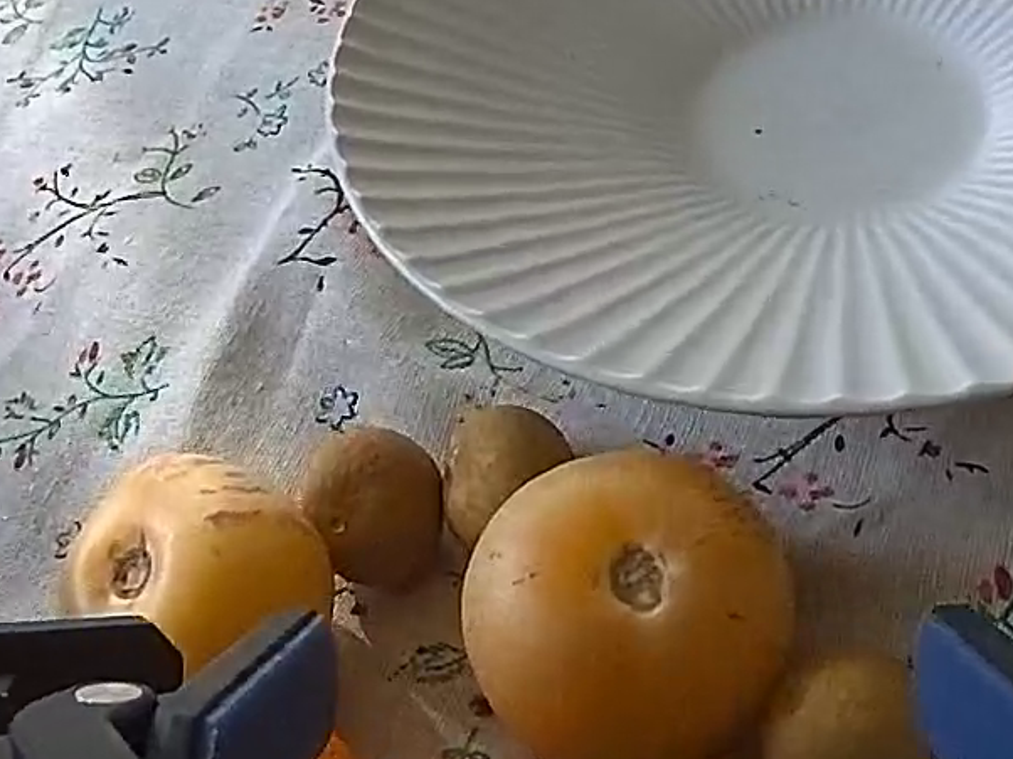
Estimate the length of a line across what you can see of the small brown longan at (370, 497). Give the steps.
Real size ≈ 2.7 cm
Opposite edges: (370, 428), (370, 584)
Apparent size = 584 - 428 = 156 px
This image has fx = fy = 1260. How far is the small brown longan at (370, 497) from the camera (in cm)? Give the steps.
Distance from the camera = focal length · real size / apparent size = 1260 · 2.7 / 156 = 21.8 cm
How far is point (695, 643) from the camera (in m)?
0.170
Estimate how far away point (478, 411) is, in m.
0.219
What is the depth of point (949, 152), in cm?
25.7
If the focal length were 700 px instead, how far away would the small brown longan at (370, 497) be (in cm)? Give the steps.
Distance from the camera = focal length · real size / apparent size = 700 · 2.7 / 156 = 12.1 cm
